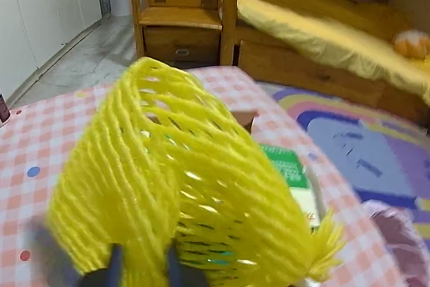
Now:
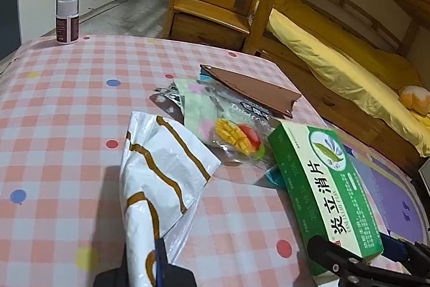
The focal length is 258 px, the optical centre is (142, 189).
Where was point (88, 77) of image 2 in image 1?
[12, 170]
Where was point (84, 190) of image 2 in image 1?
out of view
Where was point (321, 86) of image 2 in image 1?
[311, 62]
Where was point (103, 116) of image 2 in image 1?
[20, 221]
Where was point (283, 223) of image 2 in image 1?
out of view
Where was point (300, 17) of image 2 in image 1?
out of view
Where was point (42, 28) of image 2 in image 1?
[18, 78]
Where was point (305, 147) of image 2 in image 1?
moved
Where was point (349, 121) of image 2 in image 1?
[348, 90]
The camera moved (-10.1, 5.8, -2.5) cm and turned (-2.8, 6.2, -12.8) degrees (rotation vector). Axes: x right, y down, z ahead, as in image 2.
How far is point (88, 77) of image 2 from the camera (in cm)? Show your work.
In image 1: (12, 170)
Lens distortion: too large to triangulate
Depth by eye ≈ 26.7 cm
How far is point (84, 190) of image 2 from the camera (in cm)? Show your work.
In image 1: out of view, so can't triangulate
Depth by eye ≈ 17.8 cm
